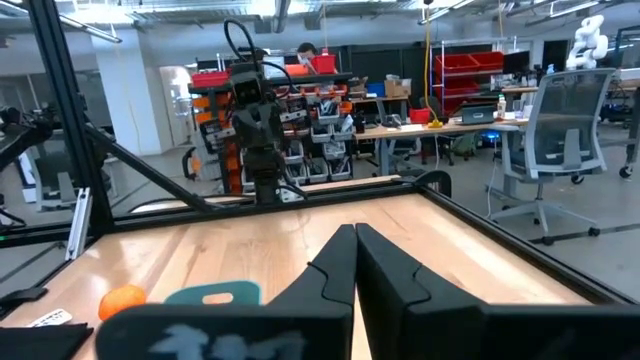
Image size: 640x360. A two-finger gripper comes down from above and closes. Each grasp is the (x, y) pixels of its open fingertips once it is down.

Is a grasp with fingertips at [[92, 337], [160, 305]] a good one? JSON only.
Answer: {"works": false, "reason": "slips"}

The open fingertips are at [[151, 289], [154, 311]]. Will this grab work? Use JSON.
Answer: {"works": false, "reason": "slips"}

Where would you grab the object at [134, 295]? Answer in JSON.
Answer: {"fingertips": [[87, 321], [160, 301]]}

